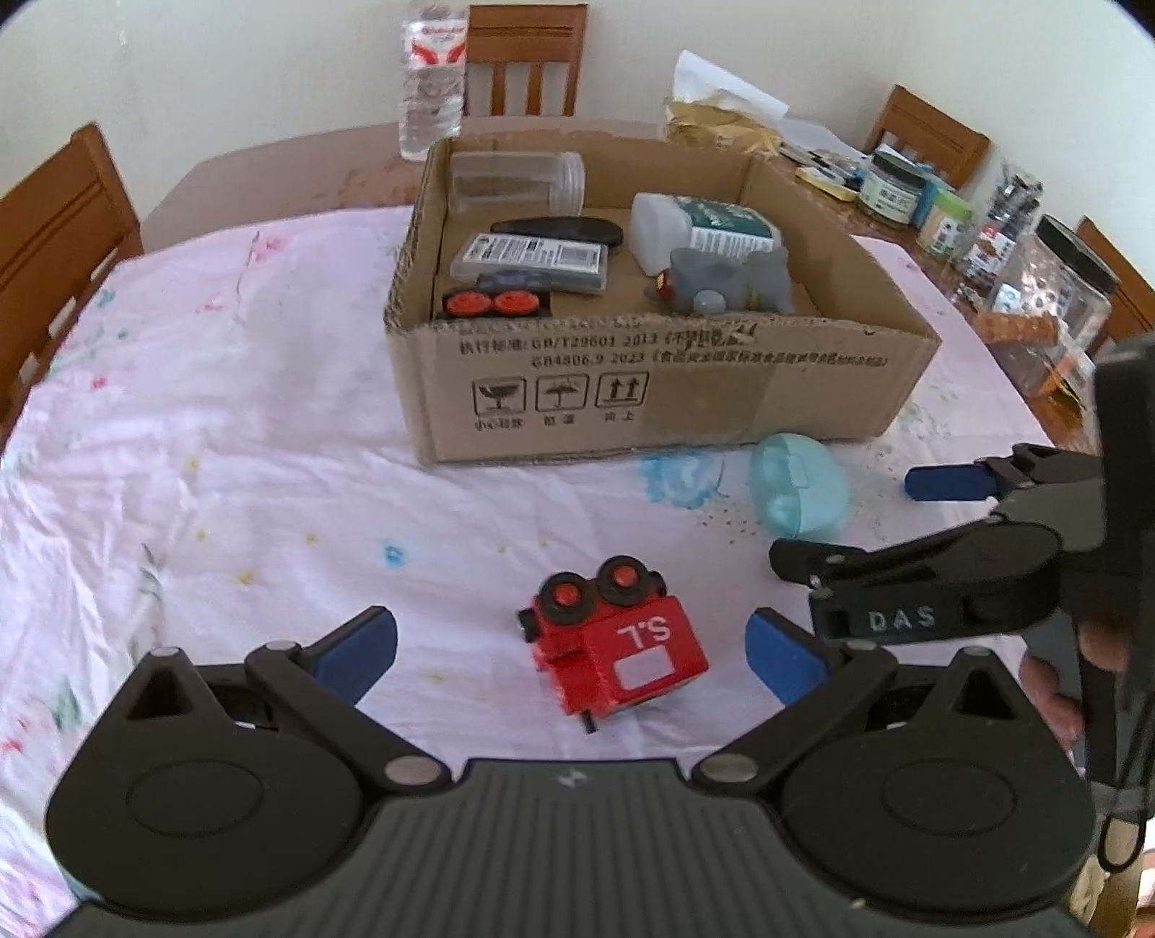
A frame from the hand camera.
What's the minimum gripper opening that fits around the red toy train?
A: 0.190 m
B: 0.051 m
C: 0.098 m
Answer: B
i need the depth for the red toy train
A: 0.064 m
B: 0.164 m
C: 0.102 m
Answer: B
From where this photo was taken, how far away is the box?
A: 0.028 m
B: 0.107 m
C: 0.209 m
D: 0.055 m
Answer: C
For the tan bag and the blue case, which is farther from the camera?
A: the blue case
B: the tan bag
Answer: B
